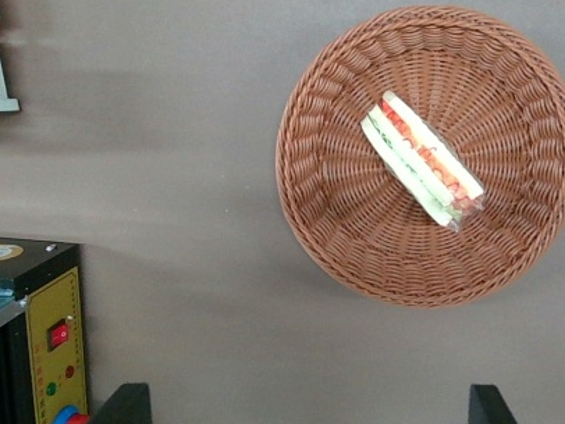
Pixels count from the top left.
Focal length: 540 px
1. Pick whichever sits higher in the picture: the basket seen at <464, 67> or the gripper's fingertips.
The basket seen at <464, 67>.
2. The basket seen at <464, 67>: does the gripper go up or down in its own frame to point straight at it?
Up.
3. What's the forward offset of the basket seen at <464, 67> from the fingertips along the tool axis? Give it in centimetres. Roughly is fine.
Around 40 cm.
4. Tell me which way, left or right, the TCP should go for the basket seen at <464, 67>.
Right.
